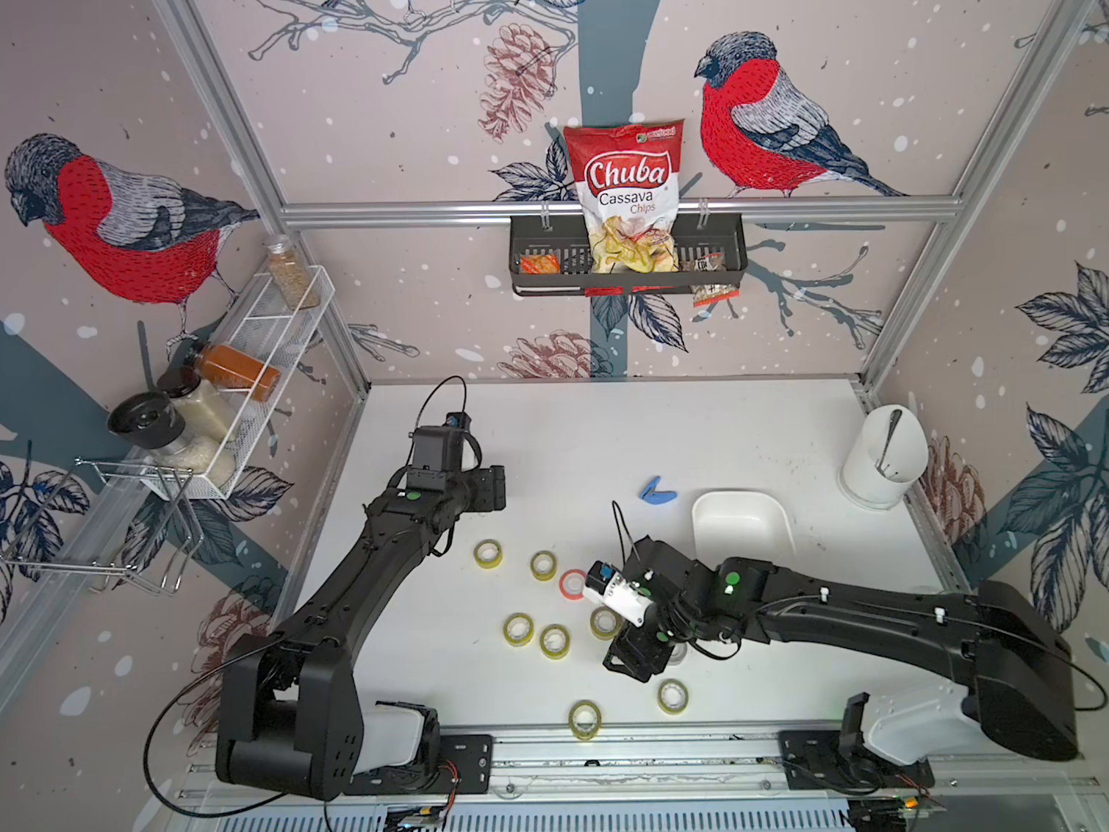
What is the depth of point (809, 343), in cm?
122.5
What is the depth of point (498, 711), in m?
0.82
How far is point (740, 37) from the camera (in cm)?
78.4
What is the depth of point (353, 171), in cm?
91.0
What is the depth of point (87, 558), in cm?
56.2
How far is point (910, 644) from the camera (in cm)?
45.8
